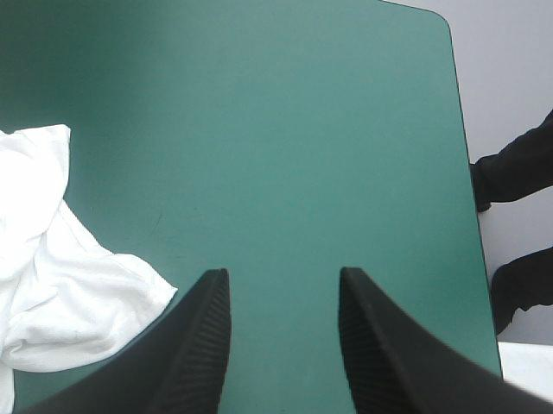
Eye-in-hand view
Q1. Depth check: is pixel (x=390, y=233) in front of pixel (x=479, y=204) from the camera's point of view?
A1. yes

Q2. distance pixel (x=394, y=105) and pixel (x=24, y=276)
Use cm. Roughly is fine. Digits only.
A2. 47

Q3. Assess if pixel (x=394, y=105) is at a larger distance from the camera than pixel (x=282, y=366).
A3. yes

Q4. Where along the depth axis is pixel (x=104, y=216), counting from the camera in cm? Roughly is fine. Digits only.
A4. 44

